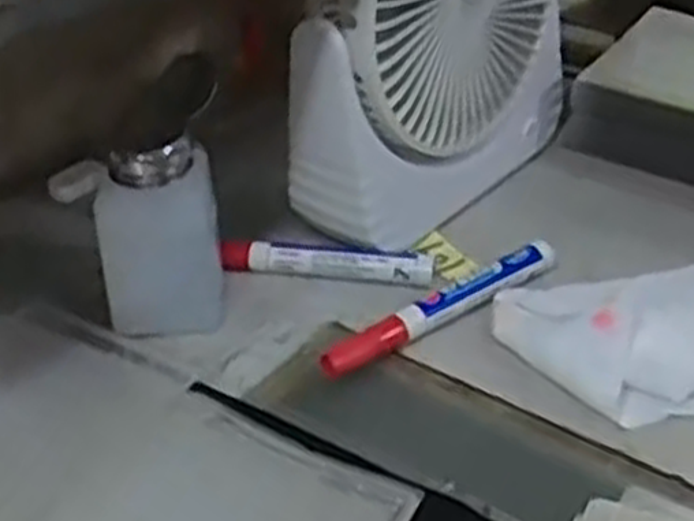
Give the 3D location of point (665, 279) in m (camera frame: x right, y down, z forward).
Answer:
(0.160, 0.010, 0.534)

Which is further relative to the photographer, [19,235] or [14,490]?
[19,235]

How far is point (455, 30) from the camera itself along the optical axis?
0.568 metres

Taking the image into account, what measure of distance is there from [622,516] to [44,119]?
508 millimetres

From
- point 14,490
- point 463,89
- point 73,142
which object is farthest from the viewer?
point 73,142

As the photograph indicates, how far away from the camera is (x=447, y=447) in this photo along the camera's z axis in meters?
0.478

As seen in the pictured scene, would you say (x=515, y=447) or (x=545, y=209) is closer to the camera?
(x=515, y=447)

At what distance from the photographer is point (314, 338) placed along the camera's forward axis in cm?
54.4

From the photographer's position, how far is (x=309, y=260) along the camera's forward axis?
57.8 cm

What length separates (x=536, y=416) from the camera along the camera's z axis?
48.9 cm

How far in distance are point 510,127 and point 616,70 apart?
3.08 inches

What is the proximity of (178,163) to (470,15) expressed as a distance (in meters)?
0.178

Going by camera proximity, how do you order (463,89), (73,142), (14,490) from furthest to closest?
(73,142), (463,89), (14,490)

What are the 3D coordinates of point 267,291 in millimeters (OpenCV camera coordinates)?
(-43, 17, 579)

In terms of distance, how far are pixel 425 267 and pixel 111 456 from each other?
0.194 m

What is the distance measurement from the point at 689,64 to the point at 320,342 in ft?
0.982

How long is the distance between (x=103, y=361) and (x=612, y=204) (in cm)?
31.6

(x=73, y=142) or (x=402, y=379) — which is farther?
(x=73, y=142)

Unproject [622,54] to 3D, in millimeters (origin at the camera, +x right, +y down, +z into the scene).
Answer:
(175, -131, 671)

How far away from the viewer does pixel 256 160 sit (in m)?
0.709

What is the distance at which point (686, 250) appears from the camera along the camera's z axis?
0.595 m

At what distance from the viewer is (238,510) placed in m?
0.446

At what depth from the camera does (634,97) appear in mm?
629
